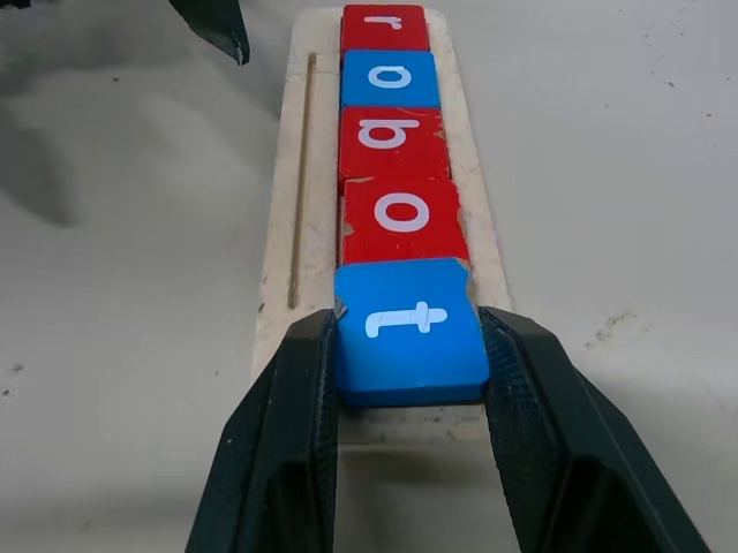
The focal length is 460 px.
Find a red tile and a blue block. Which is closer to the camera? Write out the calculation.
Red tile: pixel (398, 143), depth ≈ 13.1 cm
Blue block: pixel (411, 345), depth ≈ 8.8 cm
Compare the depths: 8.8 < 13.1
Closer: blue block
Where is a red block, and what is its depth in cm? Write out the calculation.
Position in the image: (398, 219)
Opposite edges: (342, 221), (459, 217)
Size in pixels = √((459 - 342)² + (221 - 217)²) = 117 px
True size ≈ 2.9 cm
Depth = focal length · true size / size in pixels = 460 · 2.9 / 117 = 11.4 cm
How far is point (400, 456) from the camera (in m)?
0.091
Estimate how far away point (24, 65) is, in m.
0.170
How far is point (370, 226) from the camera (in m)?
0.113
